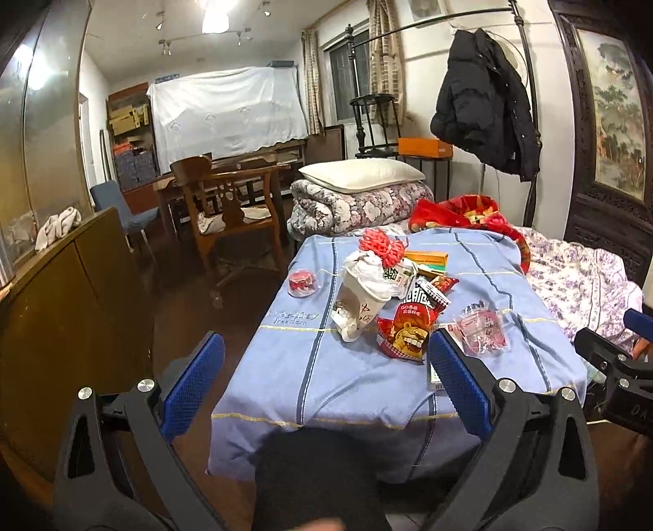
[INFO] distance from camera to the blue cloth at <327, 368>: 290 mm
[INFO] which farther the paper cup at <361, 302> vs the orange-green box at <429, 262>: the orange-green box
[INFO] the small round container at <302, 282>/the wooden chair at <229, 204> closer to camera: the small round container
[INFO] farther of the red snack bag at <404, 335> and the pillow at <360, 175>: the pillow
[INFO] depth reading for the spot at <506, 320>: 294 mm
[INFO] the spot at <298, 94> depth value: 2894 mm
